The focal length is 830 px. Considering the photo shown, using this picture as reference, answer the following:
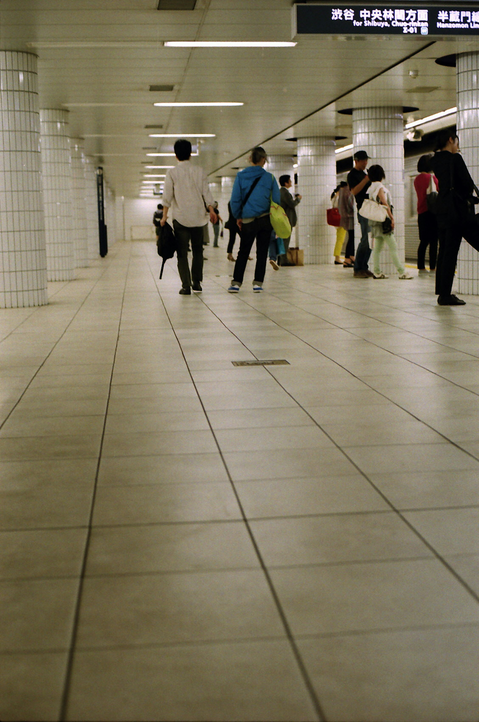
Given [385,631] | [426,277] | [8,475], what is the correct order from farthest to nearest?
[426,277], [8,475], [385,631]

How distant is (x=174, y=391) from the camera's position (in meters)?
5.43

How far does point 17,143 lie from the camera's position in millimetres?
10789

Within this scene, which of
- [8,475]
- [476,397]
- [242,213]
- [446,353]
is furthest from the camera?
[242,213]

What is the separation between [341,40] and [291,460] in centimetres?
668

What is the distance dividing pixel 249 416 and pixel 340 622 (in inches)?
97.6

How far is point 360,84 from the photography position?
44.9ft

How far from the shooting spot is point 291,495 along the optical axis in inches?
131

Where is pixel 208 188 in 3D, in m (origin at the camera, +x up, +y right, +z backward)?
(2.33, -0.42, -11.23)

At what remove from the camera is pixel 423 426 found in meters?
4.41

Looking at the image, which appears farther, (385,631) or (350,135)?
(350,135)

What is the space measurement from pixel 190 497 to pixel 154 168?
31035 mm

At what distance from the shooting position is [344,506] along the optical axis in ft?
10.5

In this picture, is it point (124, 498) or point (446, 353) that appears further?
point (446, 353)

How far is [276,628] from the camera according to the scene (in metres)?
2.24

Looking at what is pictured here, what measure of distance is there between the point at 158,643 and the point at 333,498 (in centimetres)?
128

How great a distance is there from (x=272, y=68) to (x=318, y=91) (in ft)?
7.73

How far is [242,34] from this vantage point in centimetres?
999

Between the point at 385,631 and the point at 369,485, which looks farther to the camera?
the point at 369,485

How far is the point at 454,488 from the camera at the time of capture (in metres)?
3.40

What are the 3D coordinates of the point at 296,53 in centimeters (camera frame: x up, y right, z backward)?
(414, 77, -1121)

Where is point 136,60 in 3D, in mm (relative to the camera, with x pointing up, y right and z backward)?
(4115, -1407, -11375)

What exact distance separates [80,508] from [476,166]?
9430 millimetres
